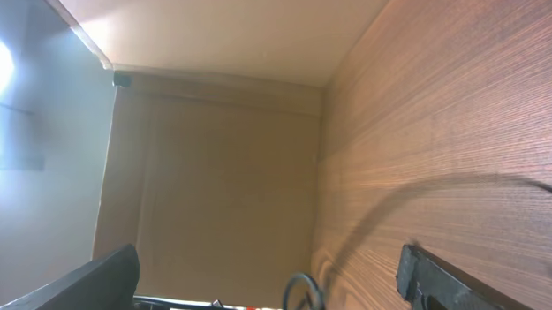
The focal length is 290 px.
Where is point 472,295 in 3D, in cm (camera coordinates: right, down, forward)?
(4.4, 3.2, 6.4)

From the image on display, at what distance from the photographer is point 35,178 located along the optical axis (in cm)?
219.6

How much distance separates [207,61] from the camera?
92.0cm

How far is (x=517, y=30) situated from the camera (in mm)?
289

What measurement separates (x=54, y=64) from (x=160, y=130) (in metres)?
2.01

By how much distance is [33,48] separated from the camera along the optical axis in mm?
2288

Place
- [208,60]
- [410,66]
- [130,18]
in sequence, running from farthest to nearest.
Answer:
[208,60]
[130,18]
[410,66]

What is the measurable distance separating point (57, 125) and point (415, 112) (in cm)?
266.6

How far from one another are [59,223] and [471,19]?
274.1cm

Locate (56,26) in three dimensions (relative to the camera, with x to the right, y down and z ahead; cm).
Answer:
(-181.1, -106.3, 231.0)

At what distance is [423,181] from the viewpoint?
413 millimetres

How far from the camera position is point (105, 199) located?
975 mm

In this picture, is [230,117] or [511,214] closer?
[511,214]

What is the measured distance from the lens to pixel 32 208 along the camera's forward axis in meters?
2.17

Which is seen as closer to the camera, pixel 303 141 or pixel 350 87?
pixel 350 87

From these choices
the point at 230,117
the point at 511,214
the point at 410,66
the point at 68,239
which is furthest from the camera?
the point at 68,239

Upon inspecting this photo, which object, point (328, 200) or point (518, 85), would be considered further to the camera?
point (328, 200)

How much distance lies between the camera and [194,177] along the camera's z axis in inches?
38.91

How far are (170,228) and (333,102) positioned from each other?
0.69m

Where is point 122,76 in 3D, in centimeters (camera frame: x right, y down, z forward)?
(-54.9, -28.1, 100.9)

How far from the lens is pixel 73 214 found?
2.20 metres

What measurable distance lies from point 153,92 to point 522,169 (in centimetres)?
102.1

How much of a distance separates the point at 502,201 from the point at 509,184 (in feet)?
0.06
